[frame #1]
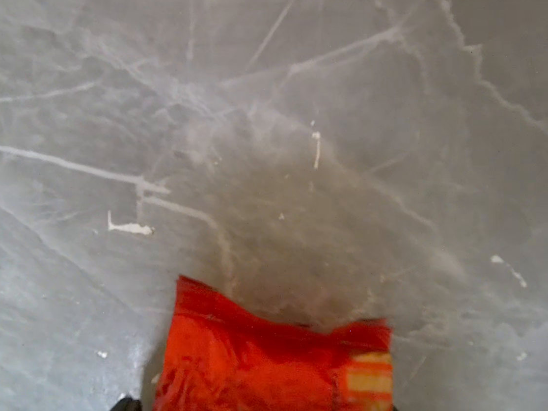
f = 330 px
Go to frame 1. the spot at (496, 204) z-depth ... 3.7 inches
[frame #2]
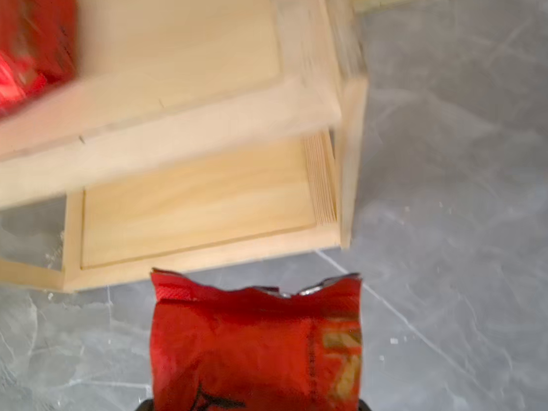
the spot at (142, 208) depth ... 14.0 inches
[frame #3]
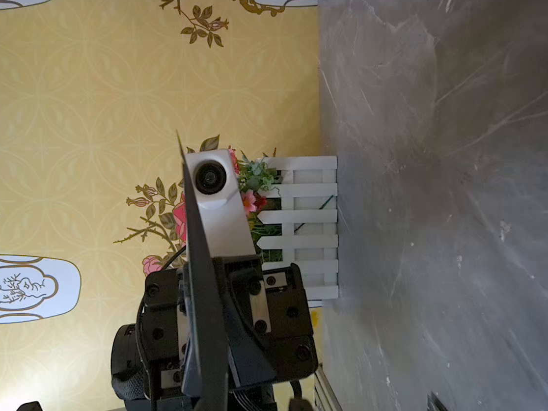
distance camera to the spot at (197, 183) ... 8.6 inches
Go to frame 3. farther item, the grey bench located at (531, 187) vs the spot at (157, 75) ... the spot at (157, 75)
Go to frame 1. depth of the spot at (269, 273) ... 3.7 inches
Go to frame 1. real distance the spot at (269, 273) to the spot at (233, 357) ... 1.0 inches
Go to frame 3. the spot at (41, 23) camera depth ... 23.6 inches
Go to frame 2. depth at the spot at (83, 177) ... 5.5 inches
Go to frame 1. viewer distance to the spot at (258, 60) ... 3.6 inches
